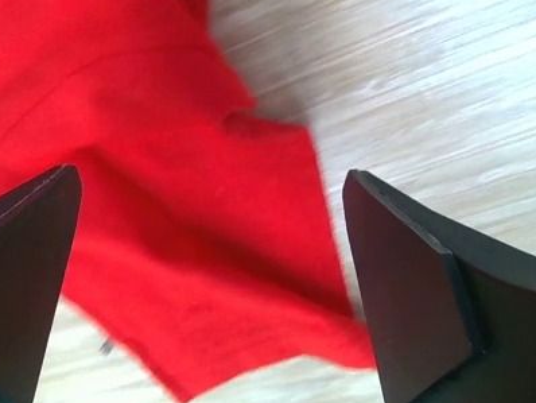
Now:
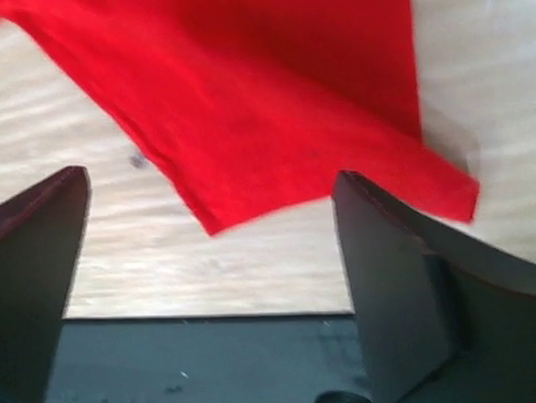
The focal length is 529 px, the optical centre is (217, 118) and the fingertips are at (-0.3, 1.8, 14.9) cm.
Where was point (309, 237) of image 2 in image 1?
[268, 395]
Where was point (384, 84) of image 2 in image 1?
[312, 270]
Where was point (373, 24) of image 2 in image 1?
[298, 225]
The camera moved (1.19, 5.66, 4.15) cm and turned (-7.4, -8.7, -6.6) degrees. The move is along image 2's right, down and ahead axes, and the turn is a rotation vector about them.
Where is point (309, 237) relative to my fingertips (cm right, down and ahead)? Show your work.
In image 1: (268, 395)
Lens distortion: small
Corrected for the turn = (268, 395) rotated by (7.4, 8.7, 6.6) degrees = (318, 326)
Parallax in y = 326 - 237 = 89 px
Pixels from centre = 326 - 118 = 208 px
Depth = (focal length · move down - pixels from centre · move ahead) / parallax = (529 · 5.66 - 208 · 4.15) / 89 = (2994.14 - 863.2) / 89 = 2130.94 / 89 = 23.9 cm
Right of the camera = (x - centre x) · depth / focal length = (309 - 217) · 23.9 / 529 = 4.2 cm
Down from the camera = (y - centre y) · depth / focal length = (237 - 118) · 23.9 / 529 = 5.4 cm
From the fingertips = (right, down, depth) - fingertips = (4.2, 5.4, 23.9) - (-0.3, 1.8, 14.9) = (4.5, 3.6, 9.0) cm
Between the fingers? no
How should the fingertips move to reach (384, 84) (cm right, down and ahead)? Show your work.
In image 1: (312, 270)
Lens distortion: small
Corrected for the turn = (312, 270) rotated by (7.4, 8.7, 6.6) degrees = (379, 217)
Parallax in y = 217 - 84 = 133 px
Pixels from centre = 217 - 118 = 99 px
Depth = (focal length · move down - pixels from centre · move ahead) / parallax = (529 · 5.66 - 99 · 4.15) / 133 = (2994.14 - 410.85) / 133 = 2583.29 / 133 = 19.4 cm
Right of the camera = (x - centre x) · depth / focal length = (384 - 217) · 19.4 / 529 = 6.1 cm
Down from the camera = (y - centre y) · depth / focal length = (84 - 118) · 19.4 / 529 = -1.2 cm
From the fingertips = (right, down, depth) - fingertips = (6.1, -1.2, 19.4) - (-0.3, 1.8, 14.9) = (6.4, -3.0, 4.5) cm
Between the fingers? no
